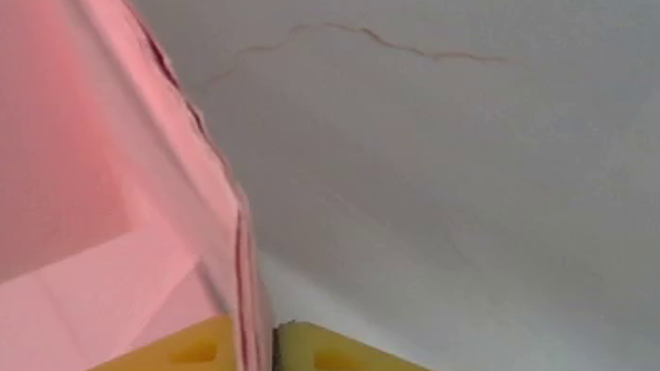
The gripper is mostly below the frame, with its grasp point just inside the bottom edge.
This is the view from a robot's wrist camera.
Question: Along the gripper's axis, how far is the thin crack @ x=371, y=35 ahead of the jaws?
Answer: 0.174 metres

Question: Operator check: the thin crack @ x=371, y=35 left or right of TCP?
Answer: right

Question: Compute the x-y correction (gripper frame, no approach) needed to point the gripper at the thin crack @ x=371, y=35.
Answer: right: 0.036 metres / down: 0.029 metres

